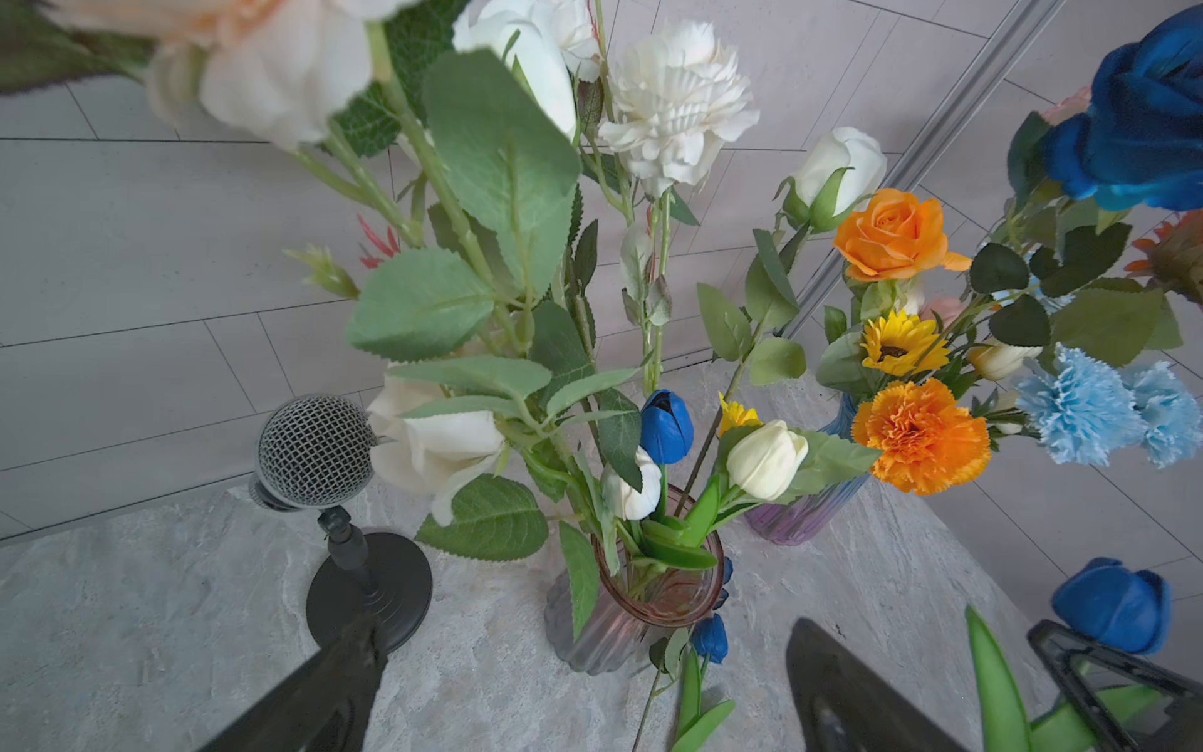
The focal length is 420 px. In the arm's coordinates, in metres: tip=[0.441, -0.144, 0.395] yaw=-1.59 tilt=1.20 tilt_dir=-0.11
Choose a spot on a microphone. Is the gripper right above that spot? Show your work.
Microphone: pixel (315, 445)
Going straight down, the gripper lands at: (490, 745)
Gap right in the picture: about -0.108 m
Gap up in the picture: about 0.084 m
Picture right, in the arm's axes = (cos(yaw), sin(yaw)) = (cos(-1.59), sin(-1.59)) = (-0.019, -1.000)
Picture up, in the arm's axes = (-sin(yaw), cos(yaw)) = (1.000, -0.019)
Move = gap right * picture right + gap up * picture up = -0.108 * (-0.019, -1.000) + 0.084 * (1.000, -0.019) = (0.086, 0.106) m
Target = tip + move = (0.441, -0.144) + (0.086, 0.106) = (0.527, -0.038) m
Distance to move = sqrt(0.086^2 + 0.106^2) = 0.136 m
Lined up (within 0.02 m)? 0.136 >= 0.02, so no
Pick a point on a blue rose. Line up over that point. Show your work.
Blue rose: pixel (666, 434)
Going straight down, the gripper lands at: (490, 745)
Gap right in the picture: about 0.061 m
Gap up in the picture: about 0.110 m
Picture right, in the arm's axes = (cos(yaw), sin(yaw)) = (cos(-1.59), sin(-1.59)) = (-0.019, -1.000)
Picture up, in the arm's axes = (-sin(yaw), cos(yaw)) = (1.000, -0.019)
Move = gap right * picture right + gap up * picture up = 0.061 * (-0.019, -1.000) + 0.110 * (1.000, -0.019) = (0.109, -0.063) m
Target = tip + move = (0.441, -0.144) + (0.109, -0.063) = (0.550, -0.207) m
Distance to move = sqrt(0.109^2 + (-0.063)^2) = 0.126 m
Lined up to begin with (within 0.02 m)? 0.126 >= 0.02, so no
